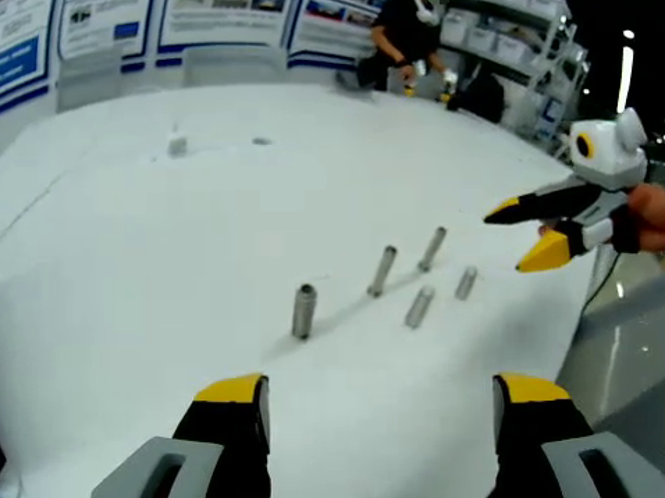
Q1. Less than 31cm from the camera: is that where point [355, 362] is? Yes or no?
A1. yes

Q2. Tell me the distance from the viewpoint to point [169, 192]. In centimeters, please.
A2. Judging by eye, point [169, 192] is 35.8cm from the camera.

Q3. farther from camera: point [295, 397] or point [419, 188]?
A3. Checking point [295, 397] against point [419, 188], the farther from the camera turns out to be point [419, 188].

